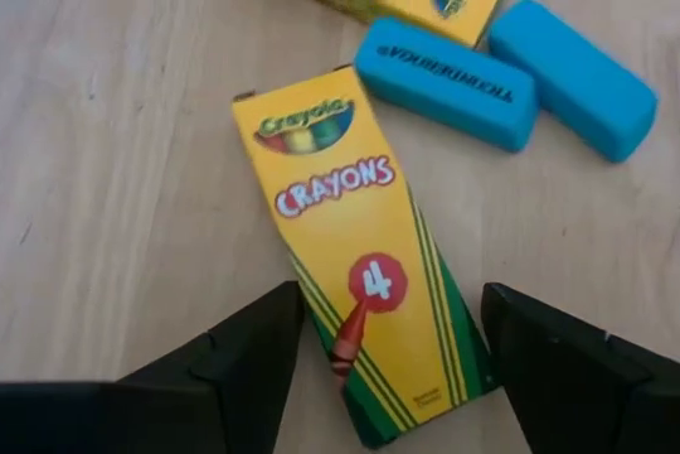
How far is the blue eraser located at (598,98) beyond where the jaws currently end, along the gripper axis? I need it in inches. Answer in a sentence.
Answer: The forward distance from the fingertips along the gripper's axis to the blue eraser located at (598,98) is 0.7 inches.
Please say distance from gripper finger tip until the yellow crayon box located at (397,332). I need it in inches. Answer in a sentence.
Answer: The yellow crayon box located at (397,332) sits 0.6 inches from the gripper's fingertips.
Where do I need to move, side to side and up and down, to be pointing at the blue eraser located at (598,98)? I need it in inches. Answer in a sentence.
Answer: The in-plane displacement between the gripper axis and the blue eraser located at (598,98) amounts to 2.2 inches to the right and 2.0 inches up.
